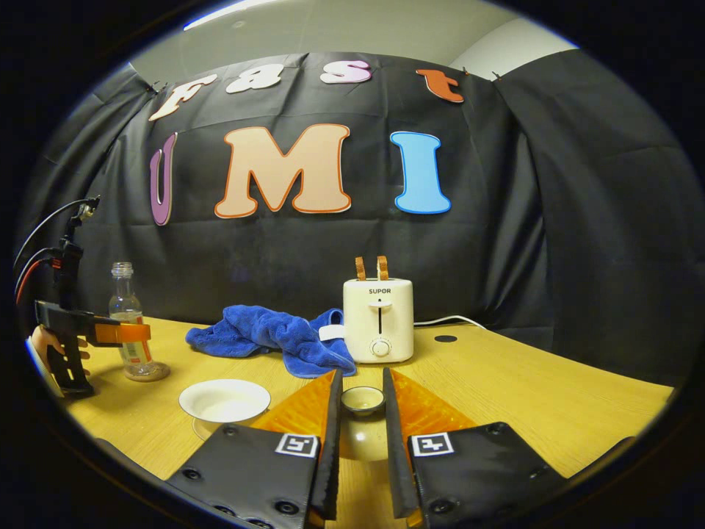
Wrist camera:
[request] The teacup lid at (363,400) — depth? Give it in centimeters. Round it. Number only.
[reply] 11
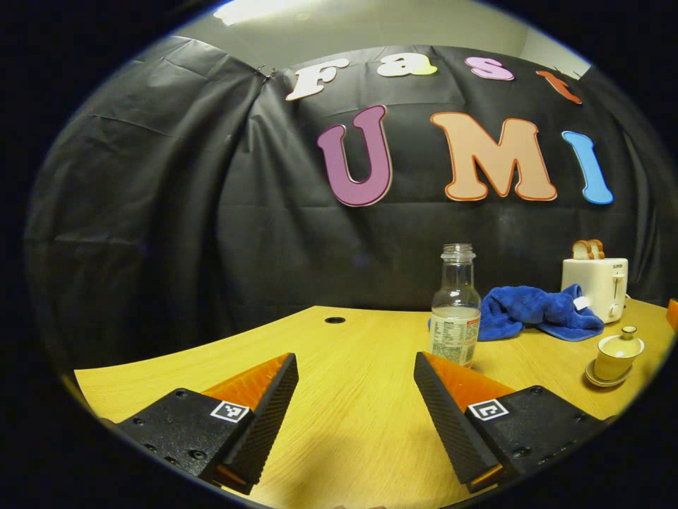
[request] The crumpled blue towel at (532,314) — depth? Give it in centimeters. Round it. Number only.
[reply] 29
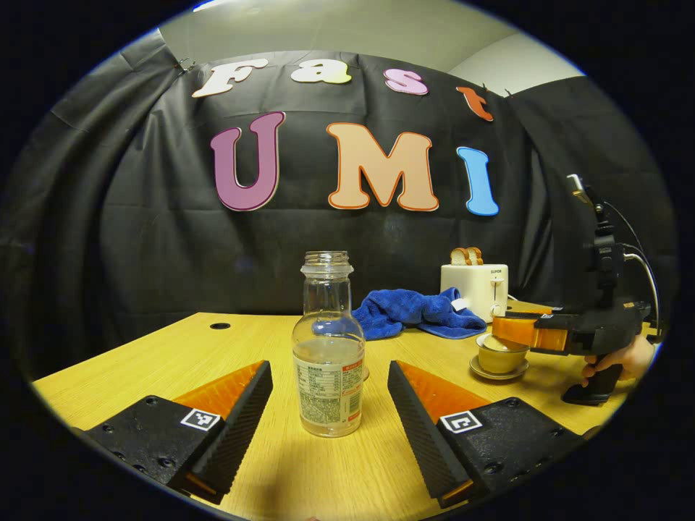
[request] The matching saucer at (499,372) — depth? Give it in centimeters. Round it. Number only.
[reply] 21
